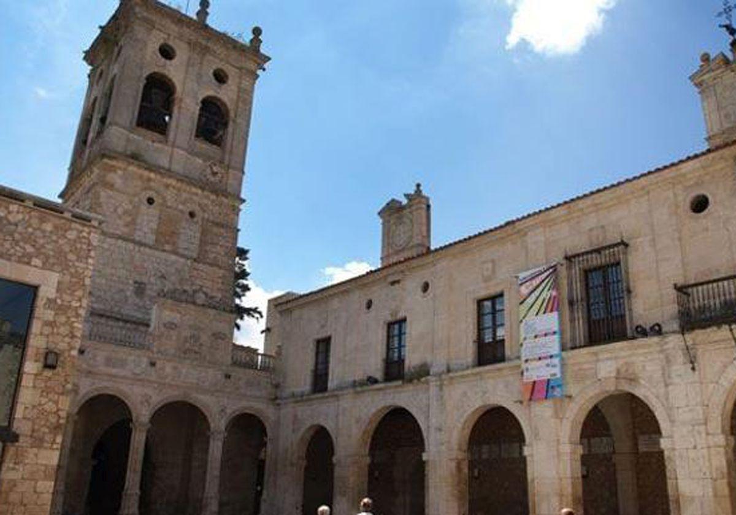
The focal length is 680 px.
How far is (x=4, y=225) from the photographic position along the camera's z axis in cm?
1104

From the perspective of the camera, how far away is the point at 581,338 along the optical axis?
14.8 m

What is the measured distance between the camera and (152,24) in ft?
84.3

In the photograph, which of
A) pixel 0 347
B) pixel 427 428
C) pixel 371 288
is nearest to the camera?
pixel 0 347

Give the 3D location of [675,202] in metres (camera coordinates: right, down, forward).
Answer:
(6.37, -1.14, 14.14)

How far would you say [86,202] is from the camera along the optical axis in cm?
2369

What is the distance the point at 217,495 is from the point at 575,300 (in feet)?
38.6

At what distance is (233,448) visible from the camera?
22688mm

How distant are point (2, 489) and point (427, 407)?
10.2 meters

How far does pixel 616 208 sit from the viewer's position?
15109 mm

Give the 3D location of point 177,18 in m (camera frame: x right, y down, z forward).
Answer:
(-7.38, -9.28, 26.45)

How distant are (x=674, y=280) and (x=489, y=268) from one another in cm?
480

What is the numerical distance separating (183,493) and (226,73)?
16.2 m

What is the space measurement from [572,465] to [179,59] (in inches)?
809

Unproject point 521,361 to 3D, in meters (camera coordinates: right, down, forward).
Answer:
(3.49, 2.36, 15.51)

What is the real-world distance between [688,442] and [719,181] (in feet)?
16.9

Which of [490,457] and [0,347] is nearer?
[0,347]

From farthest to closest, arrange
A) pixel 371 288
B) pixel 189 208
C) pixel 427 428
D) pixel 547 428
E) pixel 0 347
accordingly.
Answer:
pixel 189 208 > pixel 371 288 > pixel 427 428 > pixel 547 428 > pixel 0 347

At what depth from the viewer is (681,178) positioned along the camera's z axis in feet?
46.3

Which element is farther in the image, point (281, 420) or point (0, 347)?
point (281, 420)

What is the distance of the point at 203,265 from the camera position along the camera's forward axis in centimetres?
2459

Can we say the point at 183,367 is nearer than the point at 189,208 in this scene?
Yes

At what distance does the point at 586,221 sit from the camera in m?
15.6
